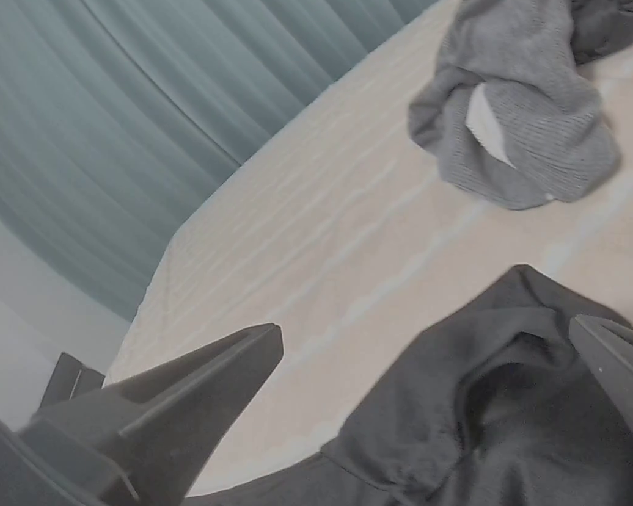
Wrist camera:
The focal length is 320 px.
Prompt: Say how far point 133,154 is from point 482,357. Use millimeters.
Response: 1777 millimeters

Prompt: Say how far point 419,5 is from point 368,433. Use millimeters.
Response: 1413 millimeters

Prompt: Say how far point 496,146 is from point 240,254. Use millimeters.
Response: 455 millimeters

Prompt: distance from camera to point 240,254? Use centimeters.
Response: 55.4 centimeters

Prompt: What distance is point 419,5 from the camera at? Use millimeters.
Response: 987 millimeters

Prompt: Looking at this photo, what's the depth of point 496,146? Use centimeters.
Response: 17.9 centimeters

